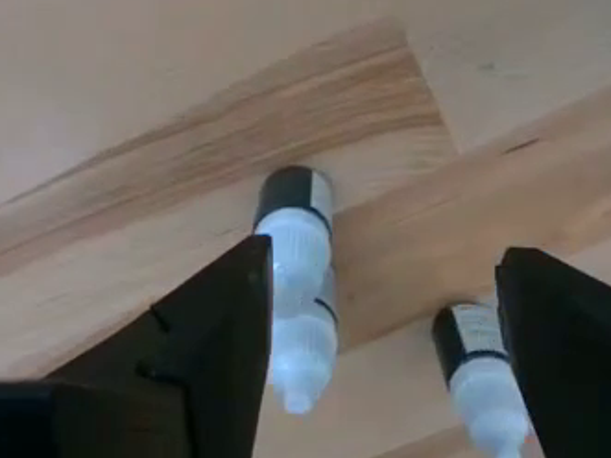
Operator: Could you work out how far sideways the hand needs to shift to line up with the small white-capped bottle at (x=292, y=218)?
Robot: Left 0.020 meters
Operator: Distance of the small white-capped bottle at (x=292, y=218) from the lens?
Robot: 0.130 meters
